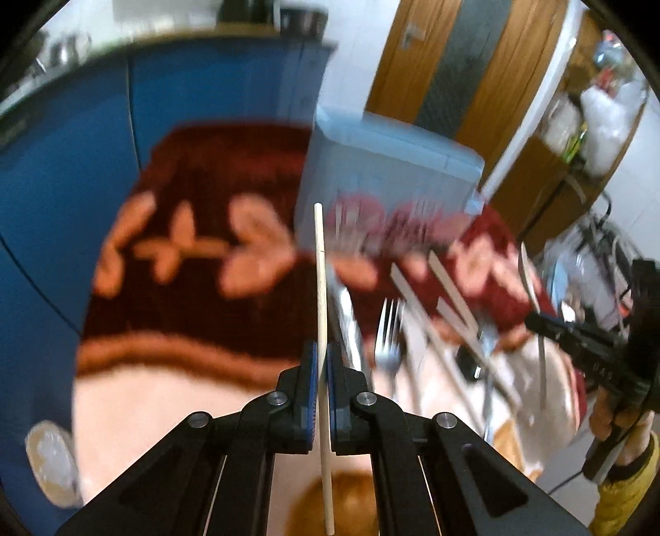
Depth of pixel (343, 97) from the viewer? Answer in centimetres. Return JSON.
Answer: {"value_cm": 122.6}
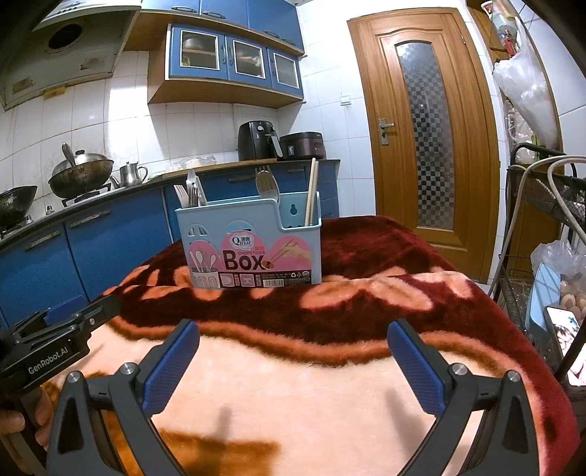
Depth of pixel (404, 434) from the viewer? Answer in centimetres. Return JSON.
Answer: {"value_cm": 8.0}
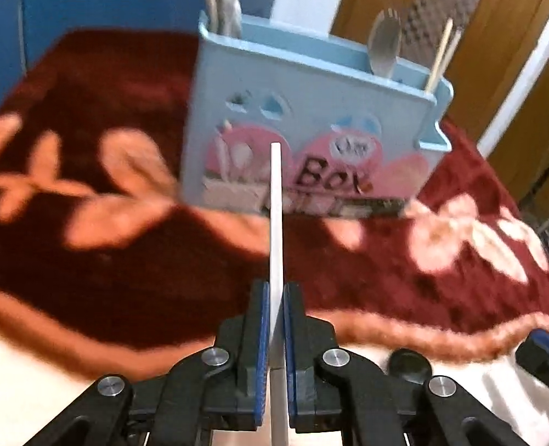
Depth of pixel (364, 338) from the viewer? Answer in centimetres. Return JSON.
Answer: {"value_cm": 18.5}
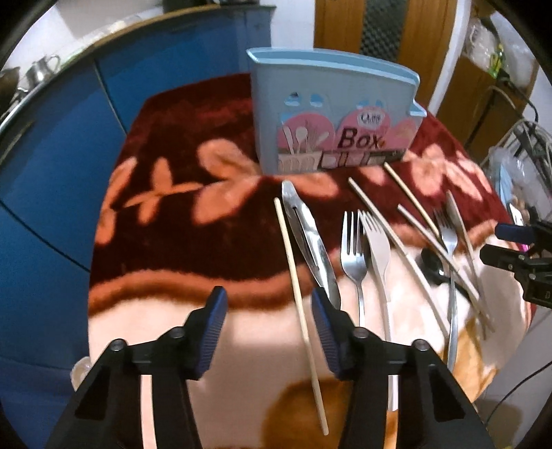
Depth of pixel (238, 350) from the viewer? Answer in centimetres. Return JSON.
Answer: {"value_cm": 13.1}
